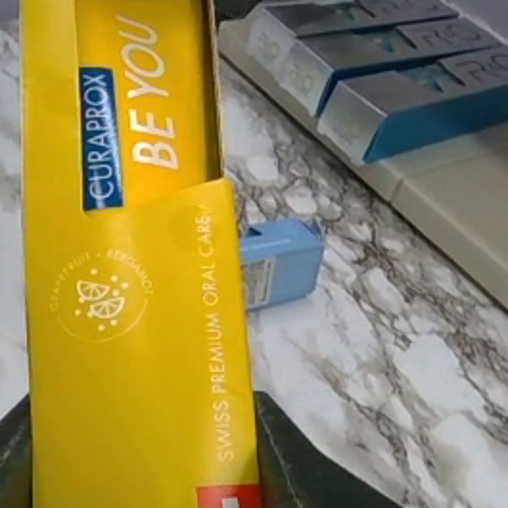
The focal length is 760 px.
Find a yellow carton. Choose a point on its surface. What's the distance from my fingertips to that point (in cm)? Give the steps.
Where the fingertips would meet: pixel (152, 408), depth ≈ 14.9 cm
Yellow carton: pixel (146, 476), depth ≈ 11.2 cm
Ahead = object depth − fingertip depth = 11.2 − 14.9 = -3.7 cm
Right of the fingertips ≈ 0.1 cm
Down from the fingertips ≈ 0.5 cm
Total distance = √(ahead² + right² + down²) = √((-3.7)² + 0.1² + 0.5²) = 3.7 cm
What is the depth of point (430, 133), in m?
0.540
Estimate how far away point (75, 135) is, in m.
0.132
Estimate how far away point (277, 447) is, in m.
0.109
